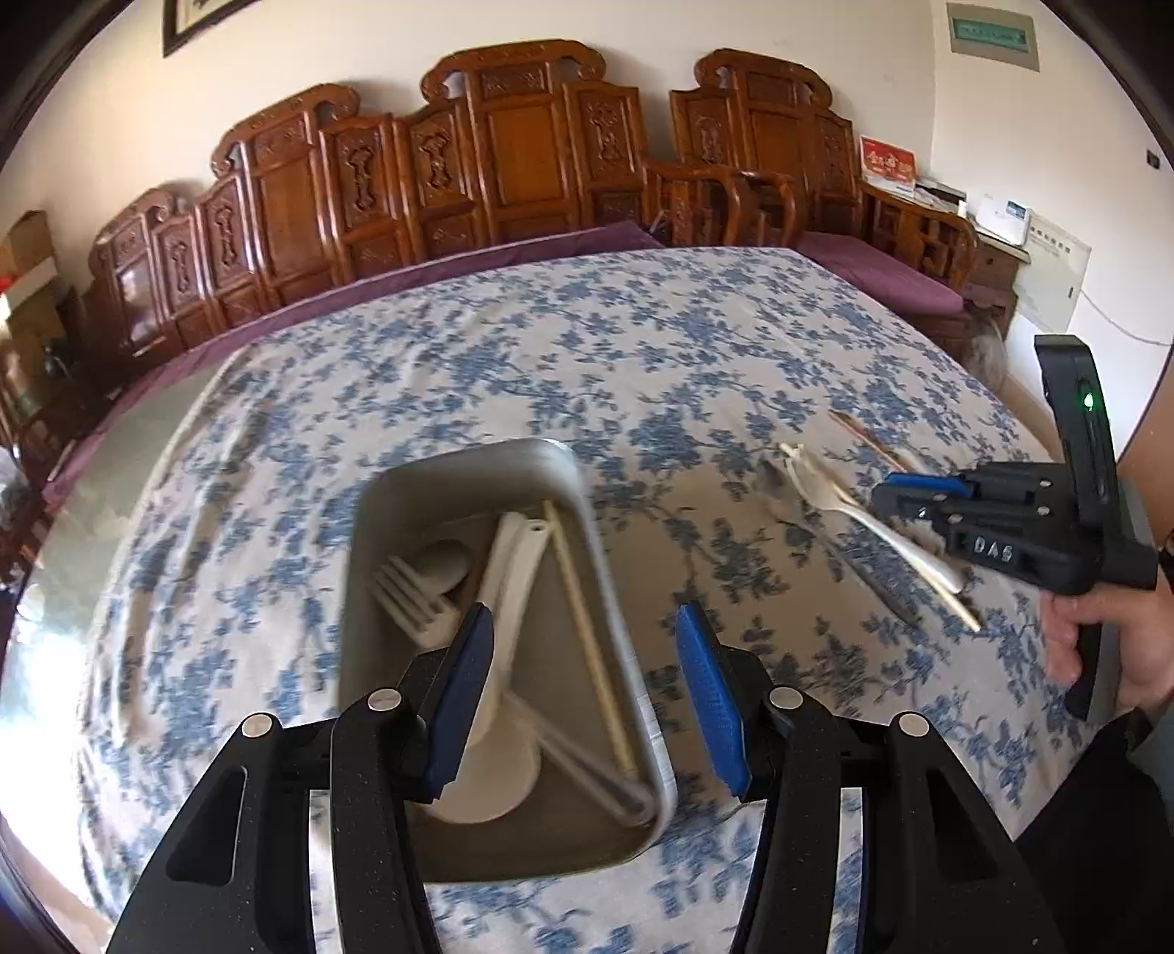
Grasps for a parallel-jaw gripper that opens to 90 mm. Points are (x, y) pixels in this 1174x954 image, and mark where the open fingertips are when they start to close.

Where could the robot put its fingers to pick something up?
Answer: [[606, 719], [670, 707]]

